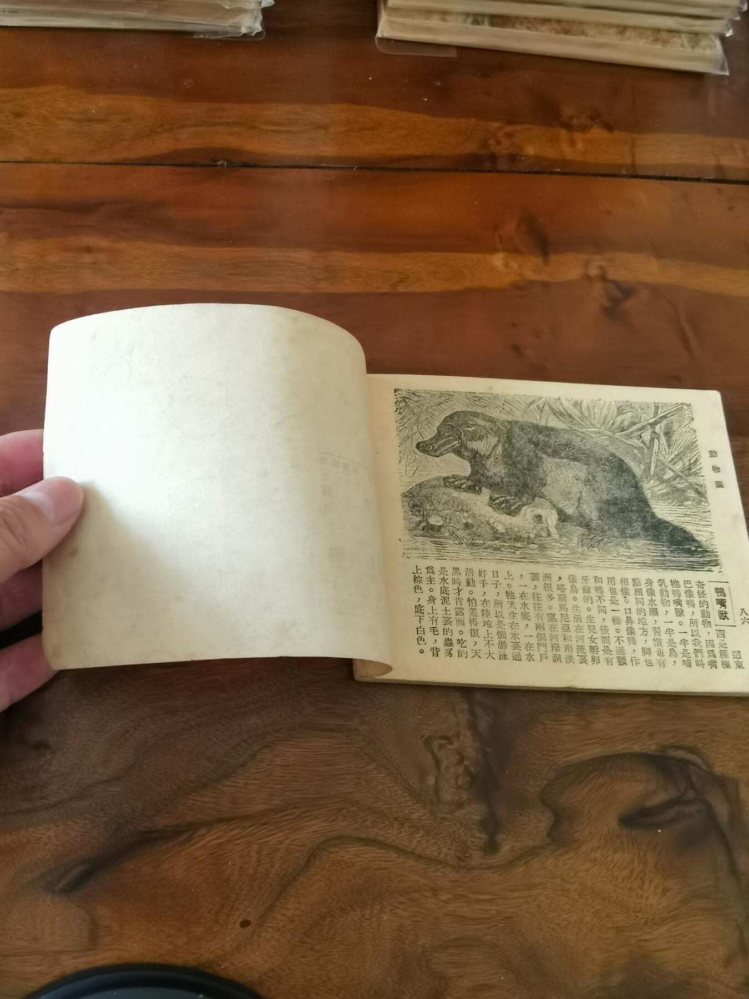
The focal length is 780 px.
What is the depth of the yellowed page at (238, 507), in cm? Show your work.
Opposite edges: (215, 303), (215, 659)
True size ≈ 11.4 cm
Apparent size = 659 - 303 = 356 px
Depth = focal length · true size / apparent size = 780 · 11.4 / 356 = 25.0 cm
